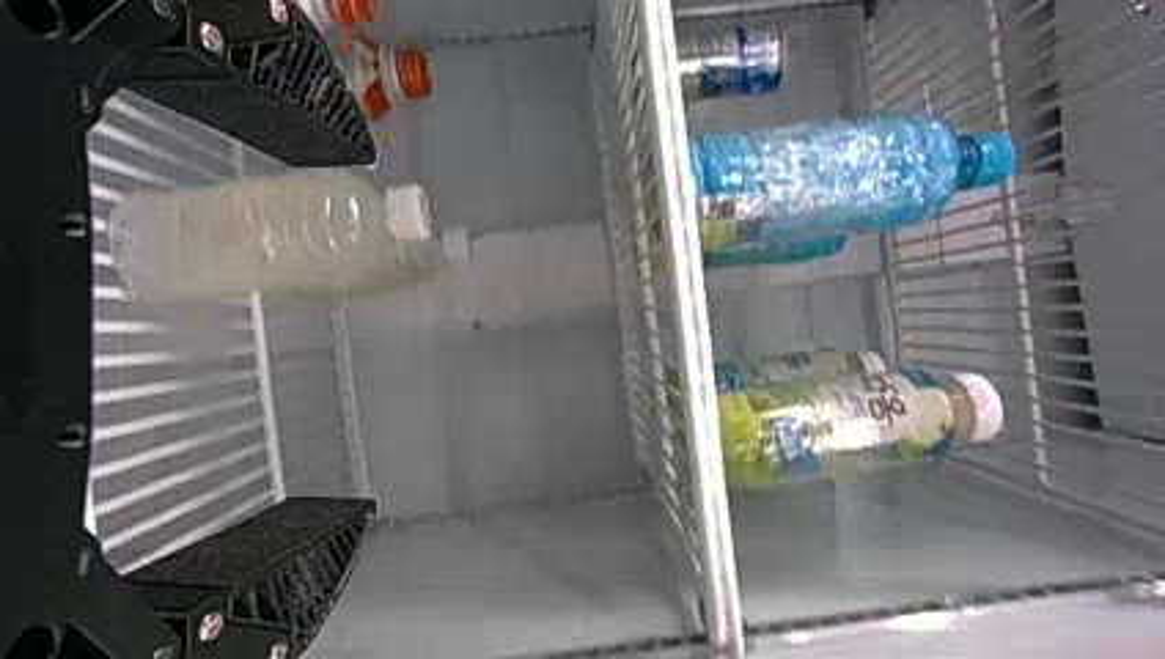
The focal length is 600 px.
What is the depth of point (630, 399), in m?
0.603
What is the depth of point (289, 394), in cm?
50.6
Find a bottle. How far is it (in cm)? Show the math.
Position in the image: (806, 429)
Opposite edges: (855, 378), (868, 468)
Size in pixels = √((868 − 855)² + (468 − 378)²) = 91 px
True size ≈ 5.0 cm
Depth = focal length × true size ÷ size in pixels = 600 × 5.0 ÷ 91 = 33.0 cm
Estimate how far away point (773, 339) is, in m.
0.630
